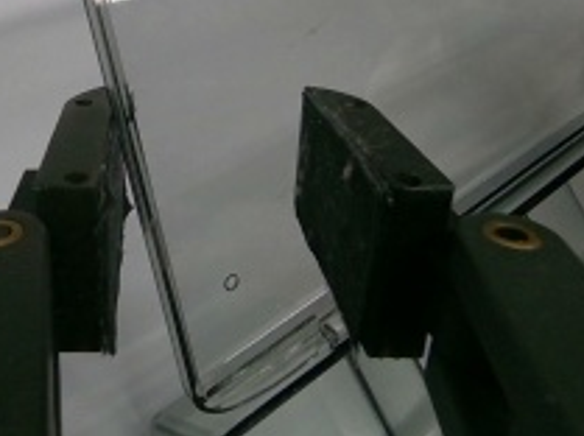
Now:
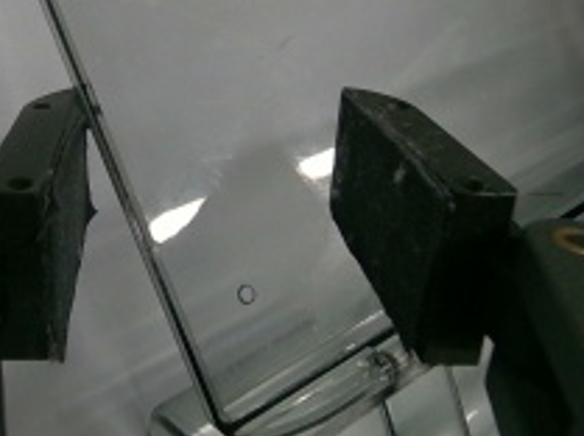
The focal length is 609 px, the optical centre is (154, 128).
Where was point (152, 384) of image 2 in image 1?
[150, 402]
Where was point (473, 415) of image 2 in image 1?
hidden
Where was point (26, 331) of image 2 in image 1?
on the gripper
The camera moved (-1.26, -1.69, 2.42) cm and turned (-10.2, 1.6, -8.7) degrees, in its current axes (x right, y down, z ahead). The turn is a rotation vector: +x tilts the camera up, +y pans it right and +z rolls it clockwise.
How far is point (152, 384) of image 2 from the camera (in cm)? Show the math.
Same point in image 1: (150, 402)
Lens distortion: small
With the camera's turn undone = (150, 402) rotated by (10.2, -1.6, 8.7) degrees = (103, 276)
Disparity in y = 276 - 384 = -108 px
Pixels from centre = 276 - 128 = 148 px
Depth = (focal length · move down - pixels from centre · move ahead) / disparity = (609 · (-1.69) - 148 · 2.42) / (-108) = (-1029.21 - 358.16) / (-108) = -1387.37 / (-108) = 12.8 cm
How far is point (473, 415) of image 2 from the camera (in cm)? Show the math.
Same point in image 1: hidden, so can't triangulate
Depth ≈ 16.6 cm
